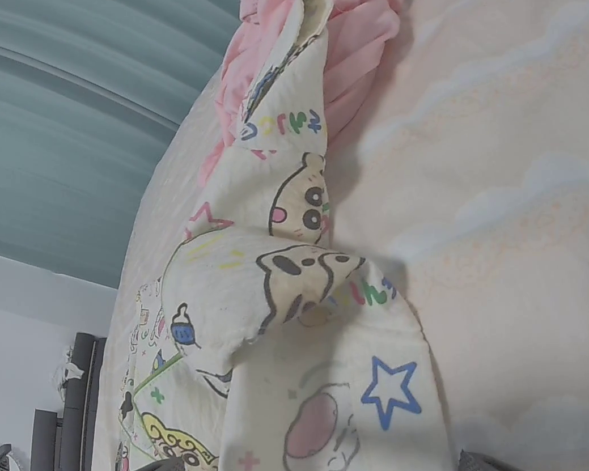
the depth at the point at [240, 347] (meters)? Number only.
0.092
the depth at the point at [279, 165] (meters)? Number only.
0.140
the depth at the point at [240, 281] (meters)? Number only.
0.101
